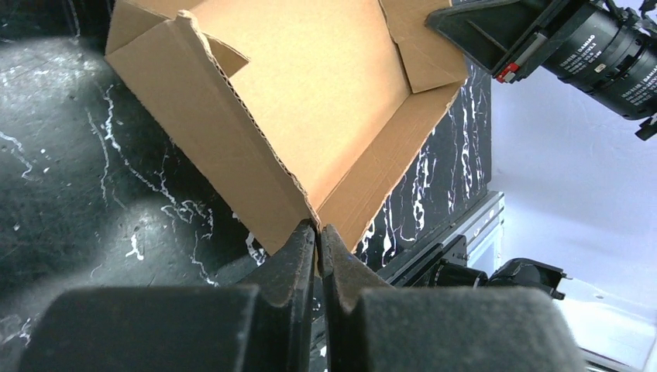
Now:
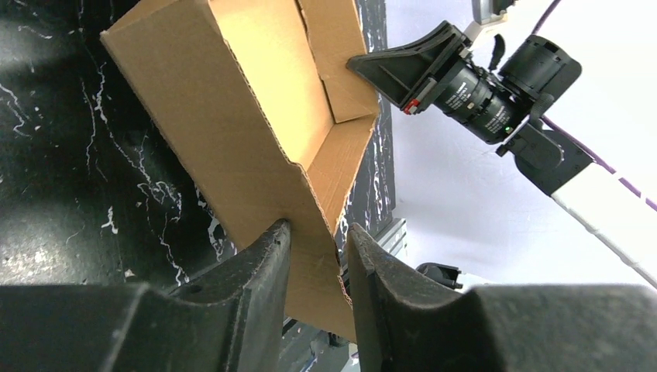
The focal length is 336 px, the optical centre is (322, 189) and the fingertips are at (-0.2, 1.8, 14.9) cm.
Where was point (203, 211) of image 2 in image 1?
[238, 224]
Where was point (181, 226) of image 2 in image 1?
[214, 242]
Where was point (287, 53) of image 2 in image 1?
[345, 19]
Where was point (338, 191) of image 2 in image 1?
[382, 185]
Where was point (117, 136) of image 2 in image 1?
[133, 162]
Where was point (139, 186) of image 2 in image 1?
[163, 209]
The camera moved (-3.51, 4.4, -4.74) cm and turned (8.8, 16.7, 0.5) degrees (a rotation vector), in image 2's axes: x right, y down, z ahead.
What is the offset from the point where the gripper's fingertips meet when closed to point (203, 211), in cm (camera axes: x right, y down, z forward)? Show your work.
Match in image 1: (238, 224)
Lens distortion: small
Corrected for the turn = (238, 224) rotated by (-8.8, -16.7, -0.5) degrees = (118, 287)
Parallax in x = 118 - 203 = -85 px
Pixels from centre = 118 - 322 = -204 px
Depth = (focal length · move right - pixels from centre · move ahead) / parallax = (336 · (-3.51) - (-204) · (-4.74)) / (-85) = (-1179.36 - 966.96) / (-85) = -2146.32 / (-85) = 25.3 cm
Right of the camera = (x - centre x) · depth / focal length = (203 - 322) · 25.3 / 336 = -9.0 cm
Down from the camera = (y - centre y) · depth / focal length = (211 - 189) · 25.3 / 336 = 1.7 cm
Offset = (right, down, depth) - fingertips = (-9.0, 1.7, 25.3) - (-0.2, 1.8, 14.9) = (-8.8, -0.1, 10.4) cm
If I closed now, would that point be between the fingertips? no
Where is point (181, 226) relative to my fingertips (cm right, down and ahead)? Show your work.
Match in image 1: (214, 242)
Lens distortion: small
Corrected for the turn = (214, 242) rotated by (-8.8, -16.7, -0.5) degrees = (84, 312)
Parallax in x = 84 - 181 = -97 px
Pixels from centre = 84 - 322 = -238 px
Depth = (focal length · move right - pixels from centre · move ahead) / parallax = (336 · (-3.51) - (-238) · (-4.74)) / (-97) = (-1179.36 - 1128.12) / (-97) = -2307.48 / (-97) = 23.8 cm
Right of the camera = (x - centre x) · depth / focal length = (181 - 322) · 23.8 / 336 = -10.0 cm
Down from the camera = (y - centre y) · depth / focal length = (226 - 189) · 23.8 / 336 = 2.6 cm
Offset = (right, down, depth) - fingertips = (-10.0, 2.6, 23.8) - (-0.2, 1.8, 14.9) = (-9.8, 0.8, 8.9) cm
If I closed now, would that point be between the fingertips? no
